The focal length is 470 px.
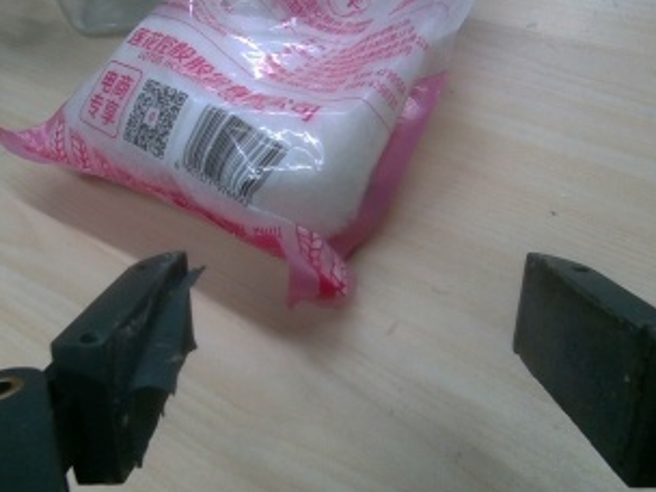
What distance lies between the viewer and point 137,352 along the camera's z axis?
0.070m

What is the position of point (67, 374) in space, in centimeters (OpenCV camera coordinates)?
(-3.5, 1.7, 6.1)

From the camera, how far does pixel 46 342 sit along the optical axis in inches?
6.03

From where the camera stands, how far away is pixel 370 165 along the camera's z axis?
0.469ft

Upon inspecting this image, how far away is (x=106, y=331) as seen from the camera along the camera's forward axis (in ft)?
0.209

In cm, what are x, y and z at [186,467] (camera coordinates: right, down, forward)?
(-3.9, 6.2, 12.9)

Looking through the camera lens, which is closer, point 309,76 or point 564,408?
point 564,408

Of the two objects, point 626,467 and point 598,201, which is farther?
point 598,201

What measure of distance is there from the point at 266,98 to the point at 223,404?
9.3cm

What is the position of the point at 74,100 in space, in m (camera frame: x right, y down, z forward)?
(-0.093, -0.053, 0.167)

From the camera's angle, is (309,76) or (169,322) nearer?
(169,322)

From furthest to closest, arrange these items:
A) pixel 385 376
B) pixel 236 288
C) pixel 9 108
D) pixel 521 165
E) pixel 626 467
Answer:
1. pixel 9 108
2. pixel 521 165
3. pixel 236 288
4. pixel 385 376
5. pixel 626 467

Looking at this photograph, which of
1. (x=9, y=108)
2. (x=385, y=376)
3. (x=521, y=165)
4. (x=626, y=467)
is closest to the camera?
(x=626, y=467)

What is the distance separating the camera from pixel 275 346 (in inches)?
5.77

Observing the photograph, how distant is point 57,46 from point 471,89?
223 millimetres

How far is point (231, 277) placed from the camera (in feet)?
0.533

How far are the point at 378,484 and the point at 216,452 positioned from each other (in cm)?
4.5

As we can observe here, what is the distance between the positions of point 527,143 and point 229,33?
12.0 centimetres

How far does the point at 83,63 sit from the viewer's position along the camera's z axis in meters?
0.242

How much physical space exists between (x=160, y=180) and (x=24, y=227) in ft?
0.247

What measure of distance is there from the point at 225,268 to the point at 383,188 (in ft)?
0.201

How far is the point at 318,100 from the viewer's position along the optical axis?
5.61 inches

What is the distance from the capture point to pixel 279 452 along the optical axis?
129 millimetres
